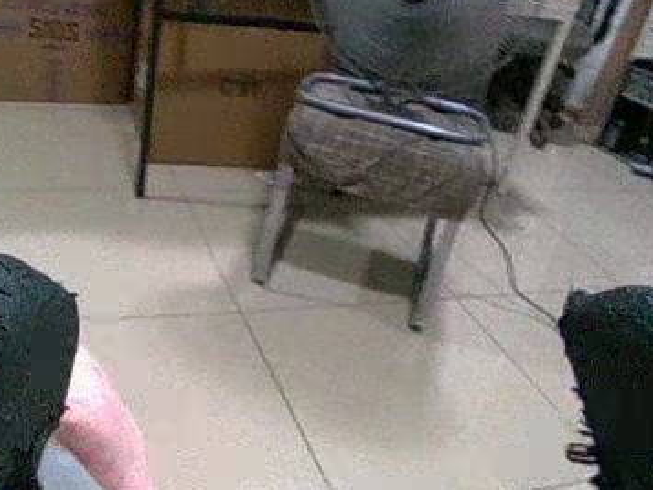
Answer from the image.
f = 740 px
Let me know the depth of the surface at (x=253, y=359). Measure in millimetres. 1419 millimetres
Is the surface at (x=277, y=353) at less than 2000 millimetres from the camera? Yes
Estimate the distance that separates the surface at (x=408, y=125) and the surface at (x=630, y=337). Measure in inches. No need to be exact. 55 inches
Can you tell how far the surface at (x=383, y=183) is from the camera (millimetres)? 1445 millimetres
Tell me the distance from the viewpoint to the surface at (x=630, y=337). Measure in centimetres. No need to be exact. 9 centimetres
